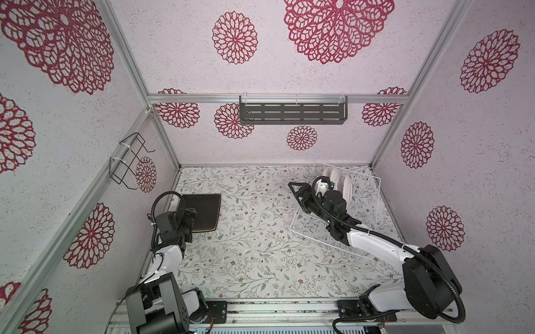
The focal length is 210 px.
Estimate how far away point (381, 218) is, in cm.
101.6
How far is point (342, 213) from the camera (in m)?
0.655
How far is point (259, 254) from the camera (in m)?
0.898
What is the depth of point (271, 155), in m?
1.238
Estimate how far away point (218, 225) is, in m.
0.981
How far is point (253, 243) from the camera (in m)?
0.932
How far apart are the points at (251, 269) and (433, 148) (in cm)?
89.9
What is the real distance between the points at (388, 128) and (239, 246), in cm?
96.1
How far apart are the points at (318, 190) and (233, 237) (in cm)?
45.1
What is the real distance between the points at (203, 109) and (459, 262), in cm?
121.0
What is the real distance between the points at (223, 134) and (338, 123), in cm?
58.7
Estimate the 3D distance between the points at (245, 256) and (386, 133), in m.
0.954
